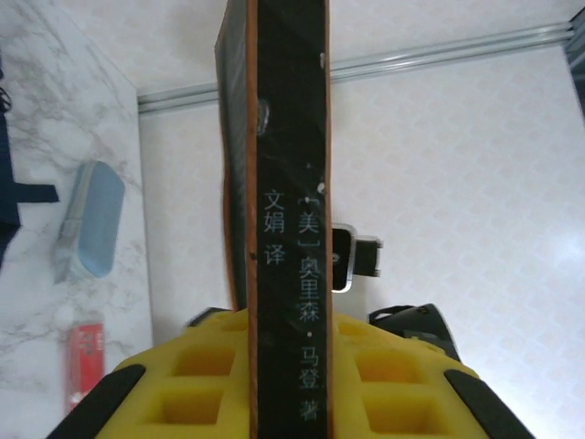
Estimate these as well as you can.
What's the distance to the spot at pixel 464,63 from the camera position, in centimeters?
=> From the lens, the spot at pixel 464,63 is about 76.3 cm away.
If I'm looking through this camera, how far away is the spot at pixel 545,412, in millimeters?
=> The z-distance from the camera to the spot at pixel 545,412 is 624 mm.
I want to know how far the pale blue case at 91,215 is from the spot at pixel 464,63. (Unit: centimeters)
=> The 3D distance between the pale blue case at 91,215 and the spot at pixel 464,63 comes to 77.6 cm.
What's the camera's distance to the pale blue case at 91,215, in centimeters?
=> Seen from the camera, the pale blue case at 91,215 lies at a depth of 48.6 cm.
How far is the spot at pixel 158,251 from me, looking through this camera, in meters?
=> Seen from the camera, the spot at pixel 158,251 lies at a depth of 0.743 m.
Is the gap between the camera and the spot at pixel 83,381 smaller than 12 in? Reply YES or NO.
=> NO
